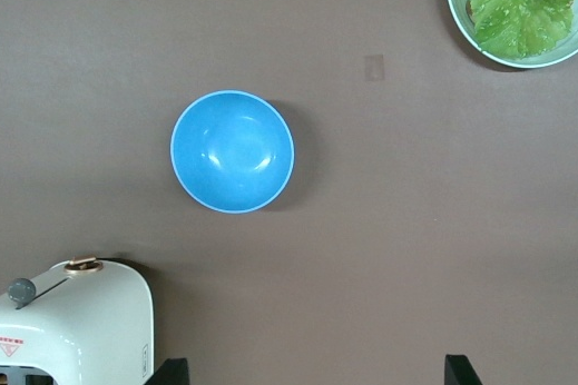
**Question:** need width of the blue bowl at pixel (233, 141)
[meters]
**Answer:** I'd put it at 0.133 meters.

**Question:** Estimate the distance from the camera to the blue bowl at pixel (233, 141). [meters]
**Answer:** About 0.510 meters.

